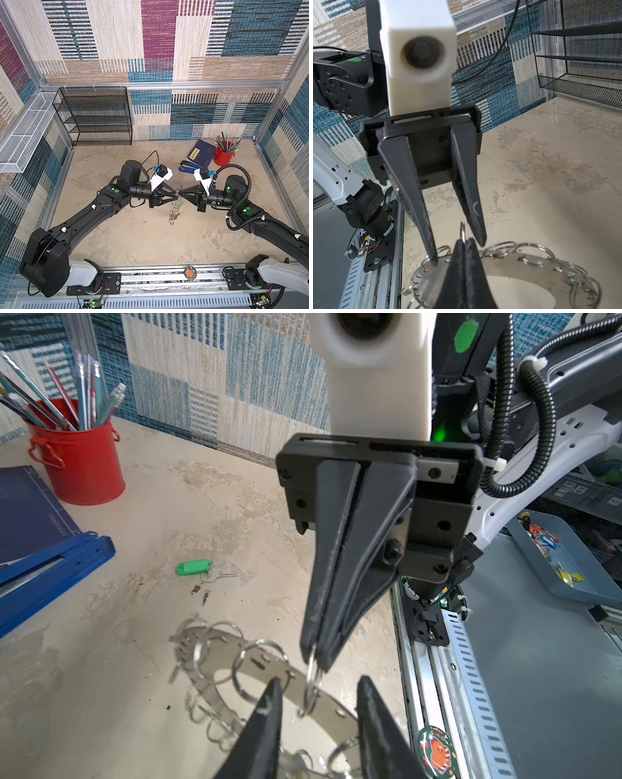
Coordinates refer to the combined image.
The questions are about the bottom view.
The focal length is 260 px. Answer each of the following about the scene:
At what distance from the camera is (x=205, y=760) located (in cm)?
26.2

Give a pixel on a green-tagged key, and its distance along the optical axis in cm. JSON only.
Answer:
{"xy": [193, 567], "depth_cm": 39.3}

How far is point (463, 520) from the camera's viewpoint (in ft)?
0.42

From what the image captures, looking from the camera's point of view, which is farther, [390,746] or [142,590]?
[142,590]

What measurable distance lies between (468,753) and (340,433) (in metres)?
0.40

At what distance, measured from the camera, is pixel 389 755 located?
0.204 ft

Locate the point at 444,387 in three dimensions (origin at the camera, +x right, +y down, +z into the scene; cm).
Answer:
(8.8, -9.8, 16.5)

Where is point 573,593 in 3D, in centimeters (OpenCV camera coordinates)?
(60.5, 10.3, 58.6)

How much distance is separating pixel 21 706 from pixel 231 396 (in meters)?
0.59

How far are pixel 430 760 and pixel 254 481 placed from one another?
1.752ft

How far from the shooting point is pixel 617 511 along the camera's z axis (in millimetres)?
1939

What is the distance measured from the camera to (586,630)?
549mm

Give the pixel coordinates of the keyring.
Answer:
[261, 670]

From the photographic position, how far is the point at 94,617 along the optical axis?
0.32 meters

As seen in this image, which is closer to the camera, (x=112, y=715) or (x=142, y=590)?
(x=112, y=715)

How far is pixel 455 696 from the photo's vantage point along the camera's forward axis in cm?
37.7

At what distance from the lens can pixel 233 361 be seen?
559 mm

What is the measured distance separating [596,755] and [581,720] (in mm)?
42

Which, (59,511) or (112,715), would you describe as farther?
(59,511)
